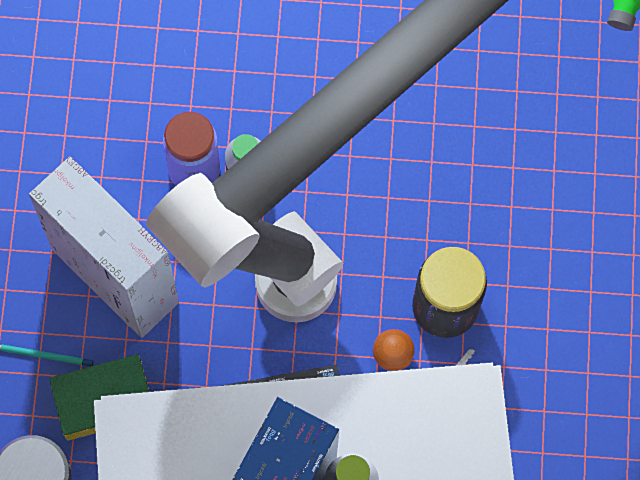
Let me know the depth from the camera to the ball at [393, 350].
2.27 metres
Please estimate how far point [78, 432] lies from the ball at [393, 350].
0.36 metres
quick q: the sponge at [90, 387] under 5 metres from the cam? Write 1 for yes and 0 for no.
1
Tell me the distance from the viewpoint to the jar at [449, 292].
2.20 metres
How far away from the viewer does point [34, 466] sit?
2.24 metres
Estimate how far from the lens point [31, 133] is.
2.38 metres
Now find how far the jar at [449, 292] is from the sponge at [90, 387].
0.42 metres
